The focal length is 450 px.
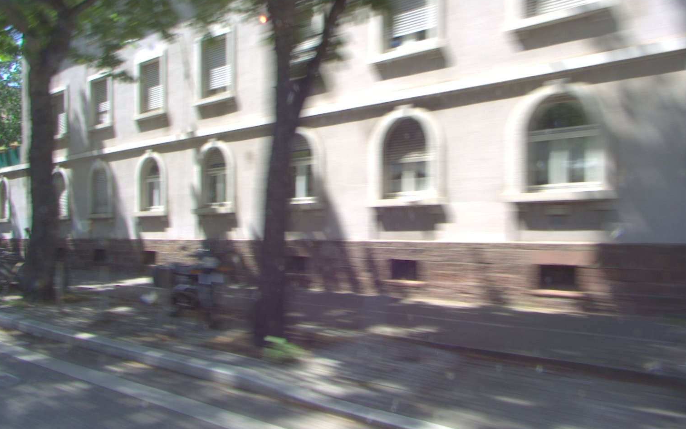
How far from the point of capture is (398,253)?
9250 mm

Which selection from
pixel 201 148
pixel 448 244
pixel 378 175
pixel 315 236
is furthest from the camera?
pixel 201 148

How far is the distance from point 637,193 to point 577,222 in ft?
3.18

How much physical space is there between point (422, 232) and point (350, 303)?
2.04 m

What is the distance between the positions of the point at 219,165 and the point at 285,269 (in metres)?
8.33

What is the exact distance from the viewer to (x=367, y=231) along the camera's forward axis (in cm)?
977

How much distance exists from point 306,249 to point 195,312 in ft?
11.0

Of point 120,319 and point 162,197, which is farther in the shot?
point 162,197

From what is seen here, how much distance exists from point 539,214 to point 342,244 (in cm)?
429

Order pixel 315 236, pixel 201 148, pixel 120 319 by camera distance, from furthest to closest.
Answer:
pixel 201 148
pixel 315 236
pixel 120 319

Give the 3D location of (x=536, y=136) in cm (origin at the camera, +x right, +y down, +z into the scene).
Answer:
(351, -136, 791)

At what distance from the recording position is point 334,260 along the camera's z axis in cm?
1020

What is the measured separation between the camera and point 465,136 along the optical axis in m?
8.53

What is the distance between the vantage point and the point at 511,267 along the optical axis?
7849mm

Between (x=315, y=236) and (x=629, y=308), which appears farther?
(x=315, y=236)

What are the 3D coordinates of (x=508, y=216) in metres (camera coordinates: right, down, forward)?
(3.04, 0.03, 7.97)

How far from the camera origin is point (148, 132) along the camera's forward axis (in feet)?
48.5

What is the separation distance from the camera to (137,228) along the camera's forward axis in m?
15.1

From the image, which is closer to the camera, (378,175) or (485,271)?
(485,271)

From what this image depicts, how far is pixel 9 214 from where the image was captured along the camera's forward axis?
2086 centimetres

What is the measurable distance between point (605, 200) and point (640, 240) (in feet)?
2.64

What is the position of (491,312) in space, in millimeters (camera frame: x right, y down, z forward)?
(2518, 1593, 7350)

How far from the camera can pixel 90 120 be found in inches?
666
